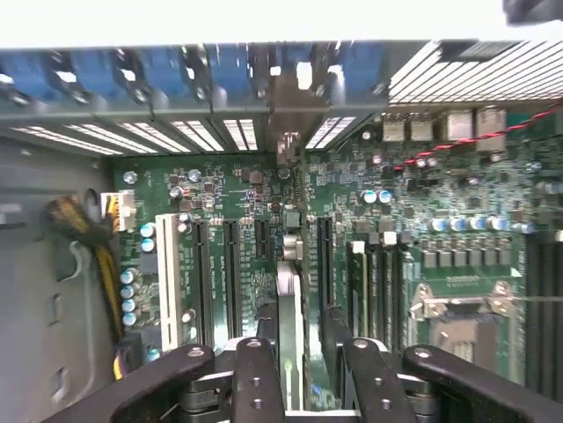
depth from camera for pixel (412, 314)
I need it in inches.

The depth is 9.1 in.

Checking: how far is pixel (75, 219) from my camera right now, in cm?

Somewhere near 15.9 cm.

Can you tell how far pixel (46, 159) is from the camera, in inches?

It's roughly 6.5 in from the lens.

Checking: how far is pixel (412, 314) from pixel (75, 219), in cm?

approx 20.8 cm

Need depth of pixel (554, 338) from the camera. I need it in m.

Close to 0.239 m.

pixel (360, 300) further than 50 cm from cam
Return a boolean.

false

